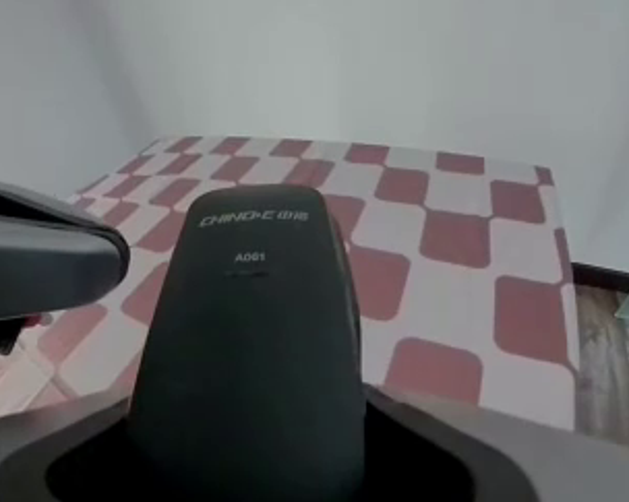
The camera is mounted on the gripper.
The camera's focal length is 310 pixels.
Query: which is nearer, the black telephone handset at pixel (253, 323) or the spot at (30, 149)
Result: The black telephone handset at pixel (253, 323)
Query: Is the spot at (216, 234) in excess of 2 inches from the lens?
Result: Yes
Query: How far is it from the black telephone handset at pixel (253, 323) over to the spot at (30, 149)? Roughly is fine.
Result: 63 inches
